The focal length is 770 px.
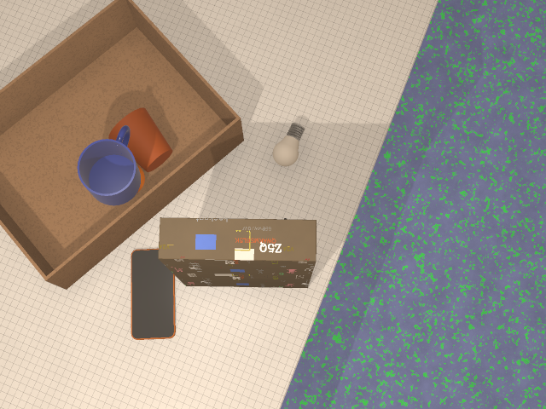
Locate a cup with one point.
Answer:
[144,140]

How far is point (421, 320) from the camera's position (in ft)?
6.229

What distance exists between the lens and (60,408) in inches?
49.33

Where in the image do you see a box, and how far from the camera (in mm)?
(239,251), 998 mm

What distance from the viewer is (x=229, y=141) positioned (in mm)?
1293

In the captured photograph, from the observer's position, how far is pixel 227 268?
1079 mm

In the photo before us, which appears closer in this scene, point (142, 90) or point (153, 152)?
point (153, 152)

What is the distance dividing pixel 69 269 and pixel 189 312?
212mm

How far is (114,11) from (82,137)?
228mm

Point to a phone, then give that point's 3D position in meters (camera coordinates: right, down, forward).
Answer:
[152, 296], at (-0.203, 0.156, 1.284)

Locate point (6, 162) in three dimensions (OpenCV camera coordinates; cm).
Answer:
(-47.1, -7.5, 134.4)

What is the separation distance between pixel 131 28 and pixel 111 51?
0.184ft

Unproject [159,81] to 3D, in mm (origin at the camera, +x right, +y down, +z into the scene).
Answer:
(-204, -222, 1375)

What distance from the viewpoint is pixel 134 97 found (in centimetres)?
136.9

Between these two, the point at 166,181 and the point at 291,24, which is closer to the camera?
the point at 166,181

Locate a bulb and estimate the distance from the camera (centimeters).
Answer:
[288, 146], 130.4 centimeters

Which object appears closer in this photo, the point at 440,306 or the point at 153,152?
the point at 153,152

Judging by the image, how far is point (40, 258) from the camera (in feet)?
4.146

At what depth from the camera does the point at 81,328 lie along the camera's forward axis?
128.2cm

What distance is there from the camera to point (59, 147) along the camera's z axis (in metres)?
1.349

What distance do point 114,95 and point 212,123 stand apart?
0.184 meters
